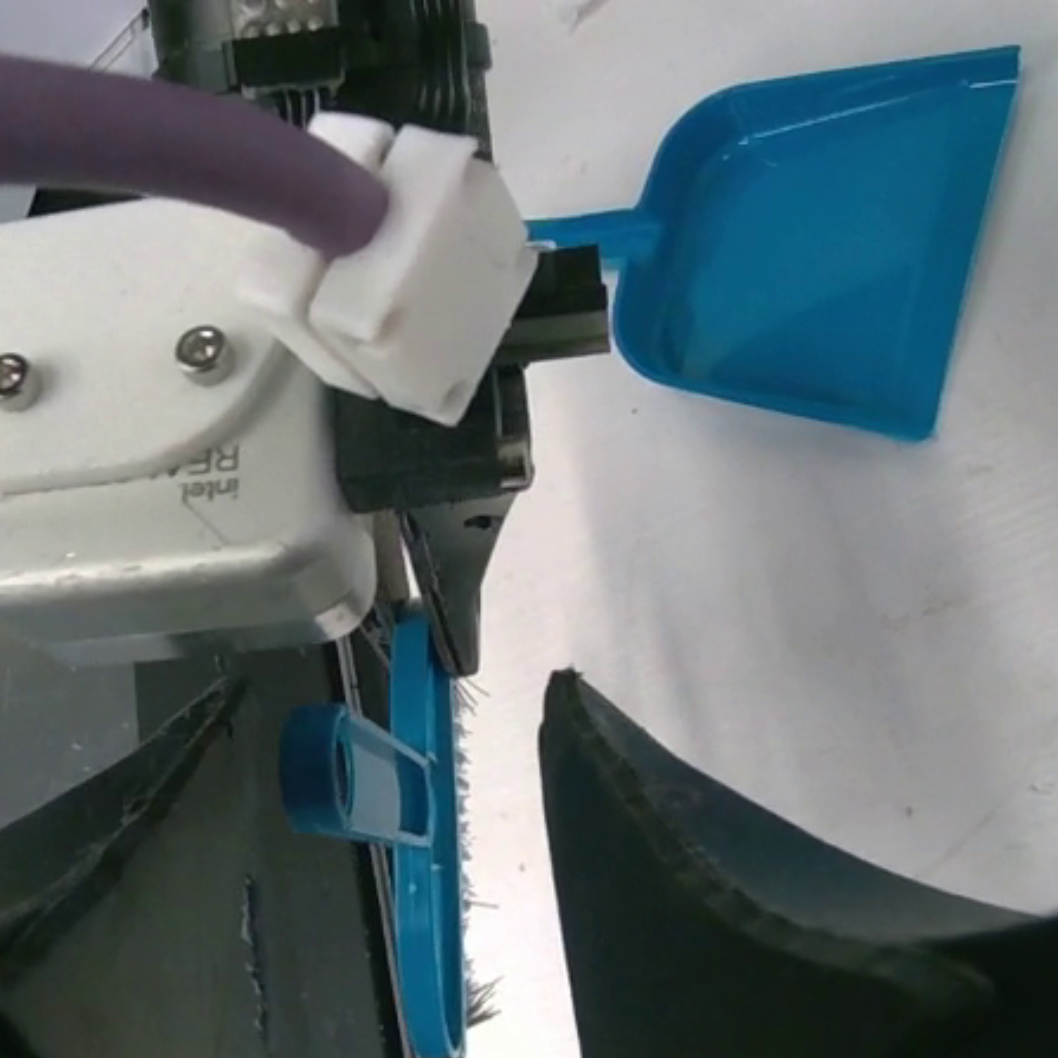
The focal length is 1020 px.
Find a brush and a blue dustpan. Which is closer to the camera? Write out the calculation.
Brush: at (424, 876), depth ≈ 21.2 cm
Blue dustpan: at (813, 235), depth ≈ 35.1 cm
Comparison: 21.2 < 35.1
Closer to the camera: brush
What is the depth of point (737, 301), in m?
0.364
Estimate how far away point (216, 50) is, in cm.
15.5
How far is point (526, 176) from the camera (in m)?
0.445
